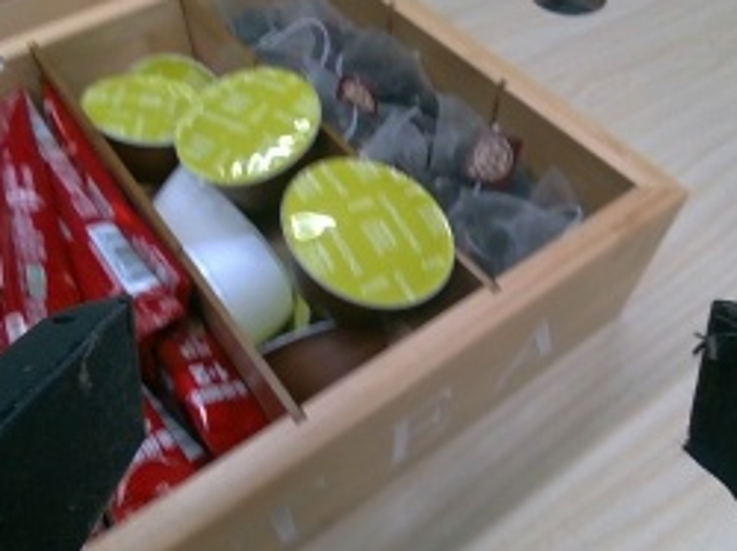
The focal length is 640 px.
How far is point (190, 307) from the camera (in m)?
0.225
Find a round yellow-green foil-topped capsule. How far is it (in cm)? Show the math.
Position in the image: (367, 228)
Opposite edges: (286, 192), (449, 274)
Apparent size = sqrt((449 - 286)**2 + (274 - 192)**2) = 182 px
Real size ~ 5.4 cm
Depth = focal length * real size / apparent size = 640 * 5.4 / 182 = 19.0 cm
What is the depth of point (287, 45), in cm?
28.4
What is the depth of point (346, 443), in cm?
17.7
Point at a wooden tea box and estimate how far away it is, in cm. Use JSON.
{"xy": [122, 7], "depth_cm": 28.7}
